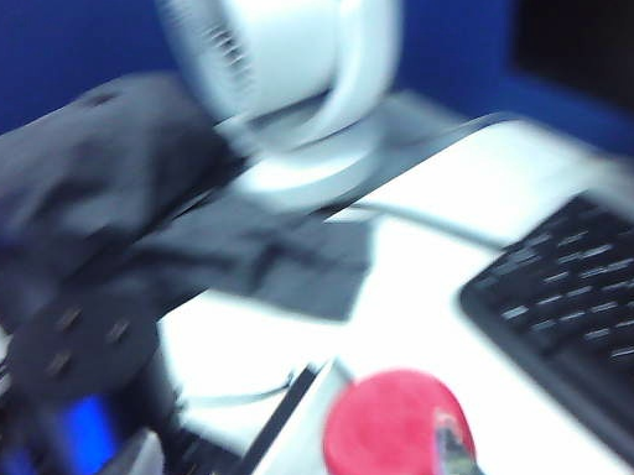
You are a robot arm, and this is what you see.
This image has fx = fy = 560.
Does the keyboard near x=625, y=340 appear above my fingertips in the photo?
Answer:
Yes.
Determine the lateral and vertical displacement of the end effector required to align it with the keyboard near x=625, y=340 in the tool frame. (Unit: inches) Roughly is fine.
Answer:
It's 7 in right and 7 in down in the gripper's frame.
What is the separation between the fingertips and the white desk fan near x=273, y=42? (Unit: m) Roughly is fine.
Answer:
I'd put it at 0.43 m.
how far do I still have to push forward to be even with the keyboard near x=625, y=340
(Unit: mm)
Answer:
Something like 209 mm.
